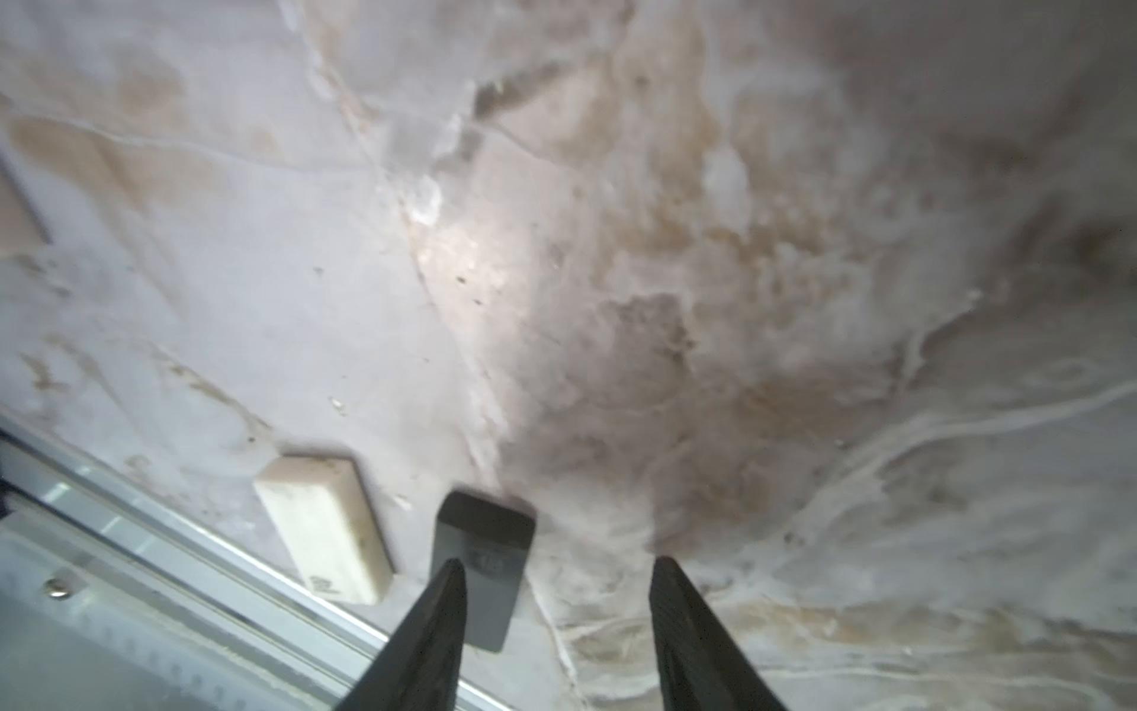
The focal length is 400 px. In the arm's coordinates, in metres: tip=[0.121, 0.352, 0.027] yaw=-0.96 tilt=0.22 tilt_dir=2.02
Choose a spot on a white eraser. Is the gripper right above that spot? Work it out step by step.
White eraser: pixel (326, 529)
Going straight down, the gripper lands at: (572, 539)
Gap right in the picture: about -0.065 m
Gap up in the picture: about 0.001 m
Picture right, in the arm's axes = (cos(yaw), sin(yaw)) = (cos(-0.96), sin(-0.96)) = (0.574, -0.819)
Picture up, in the arm's axes = (-sin(yaw), cos(yaw)) = (0.819, 0.574)
Move = gap right * picture right + gap up * picture up = -0.065 * (0.574, -0.819) + 0.001 * (0.819, 0.574) = (-0.036, 0.054) m
Target = tip + move = (0.121, 0.352) + (-0.036, 0.054) = (0.085, 0.406) m
Length of the move = sqrt((-0.036)^2 + 0.054^2) = 0.065 m
Lined up (within 0.02 m)? 0.065 >= 0.02, so no
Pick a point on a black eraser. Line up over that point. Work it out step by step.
Black eraser: pixel (486, 548)
Going straight down, the gripper lands at: (572, 539)
Gap right in the picture: about -0.020 m
Gap up in the picture: about 0.002 m
Picture right, in the arm's axes = (cos(yaw), sin(yaw)) = (cos(-0.96), sin(-0.96)) = (0.574, -0.819)
Picture up, in the arm's axes = (-sin(yaw), cos(yaw)) = (0.819, 0.574)
Move = gap right * picture right + gap up * picture up = -0.020 * (0.574, -0.819) + 0.002 * (0.819, 0.574) = (-0.010, 0.018) m
Target = tip + move = (0.121, 0.352) + (-0.010, 0.018) = (0.111, 0.370) m
Length of the move = sqrt((-0.010)^2 + 0.018^2) = 0.021 m
Lined up already (within 0.02 m)? 0.021 >= 0.02, so no
